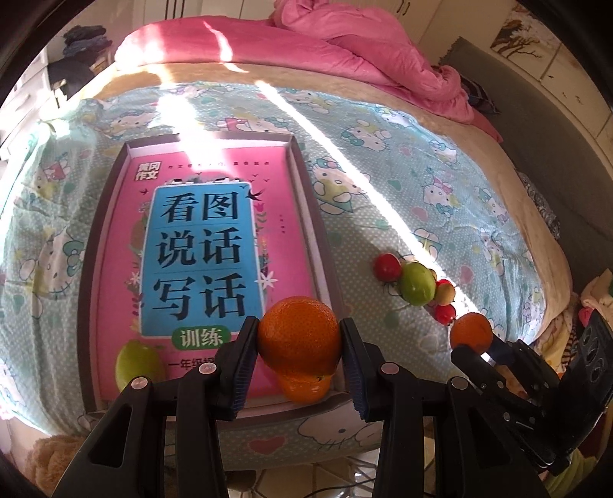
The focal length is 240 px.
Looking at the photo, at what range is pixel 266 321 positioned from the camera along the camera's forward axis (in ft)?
0.338

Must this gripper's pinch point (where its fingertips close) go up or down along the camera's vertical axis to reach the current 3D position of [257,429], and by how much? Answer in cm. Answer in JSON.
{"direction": "down", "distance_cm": 10.4}

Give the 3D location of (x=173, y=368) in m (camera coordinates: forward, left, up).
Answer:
(0.156, 0.103, -0.085)

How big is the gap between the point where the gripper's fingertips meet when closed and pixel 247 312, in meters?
0.078

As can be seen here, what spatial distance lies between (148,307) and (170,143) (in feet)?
0.651

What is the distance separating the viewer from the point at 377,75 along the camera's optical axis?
56.0 cm

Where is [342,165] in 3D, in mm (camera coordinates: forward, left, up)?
(329, -61, 145)

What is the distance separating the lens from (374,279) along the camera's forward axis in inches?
9.91

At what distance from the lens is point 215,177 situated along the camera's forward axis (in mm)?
246

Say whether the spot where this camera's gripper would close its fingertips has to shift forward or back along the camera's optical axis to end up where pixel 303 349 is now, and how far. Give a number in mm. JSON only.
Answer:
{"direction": "back", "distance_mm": 37}

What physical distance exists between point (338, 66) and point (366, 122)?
1.060 feet

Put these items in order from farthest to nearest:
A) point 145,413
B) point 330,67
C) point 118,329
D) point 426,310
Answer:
point 330,67 > point 426,310 > point 118,329 > point 145,413

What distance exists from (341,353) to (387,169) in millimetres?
345

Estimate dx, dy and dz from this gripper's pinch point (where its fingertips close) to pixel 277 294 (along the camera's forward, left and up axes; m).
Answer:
(0.078, 0.021, 0.007)

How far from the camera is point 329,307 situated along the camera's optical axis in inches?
7.96

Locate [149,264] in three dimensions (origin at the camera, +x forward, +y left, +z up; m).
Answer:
(0.185, 0.141, -0.002)

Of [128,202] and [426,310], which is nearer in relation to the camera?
[128,202]

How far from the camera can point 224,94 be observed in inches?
13.62

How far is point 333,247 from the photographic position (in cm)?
25.2

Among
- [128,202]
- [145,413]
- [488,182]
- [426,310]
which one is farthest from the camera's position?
[488,182]

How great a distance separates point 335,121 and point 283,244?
1.017 feet

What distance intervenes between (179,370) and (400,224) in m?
0.308

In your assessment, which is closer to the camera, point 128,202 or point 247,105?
point 128,202

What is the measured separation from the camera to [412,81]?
0.483 meters

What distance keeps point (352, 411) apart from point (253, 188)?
25.1cm

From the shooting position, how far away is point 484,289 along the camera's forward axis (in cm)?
28.6
